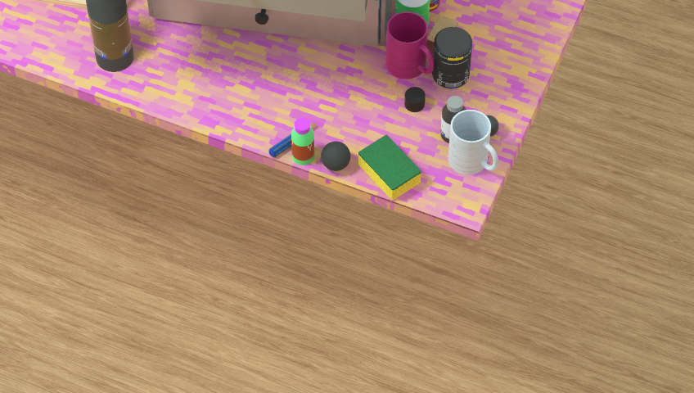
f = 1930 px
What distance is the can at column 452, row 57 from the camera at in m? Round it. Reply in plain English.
Somewhere near 3.7 m.
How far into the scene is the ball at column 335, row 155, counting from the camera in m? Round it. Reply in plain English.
It's about 3.7 m away.
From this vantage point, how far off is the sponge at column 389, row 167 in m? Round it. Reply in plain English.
Looks like 3.7 m.
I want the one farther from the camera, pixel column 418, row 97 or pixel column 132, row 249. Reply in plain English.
Looks like pixel column 132, row 249.
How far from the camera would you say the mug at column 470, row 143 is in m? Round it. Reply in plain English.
About 3.6 m from the camera.
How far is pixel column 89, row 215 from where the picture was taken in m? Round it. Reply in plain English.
The camera is 4.5 m from pixel column 89, row 215.
